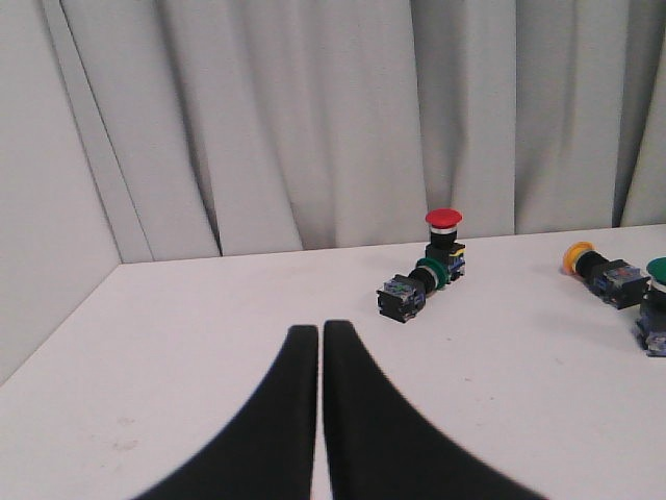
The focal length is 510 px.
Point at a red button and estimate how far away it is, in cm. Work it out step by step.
Position in the image: (442, 218)
Edge pixels: (426, 218), (461, 218)
Size in pixels = 461 − 426 = 35 px
Physical size ≈ 3.8 cm
Depth = focal length × physical size / size in pixels = 510 × 3.8 / 35 = 55.4 cm
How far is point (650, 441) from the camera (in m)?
0.351
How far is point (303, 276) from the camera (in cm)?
63.2
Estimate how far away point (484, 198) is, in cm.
64.8
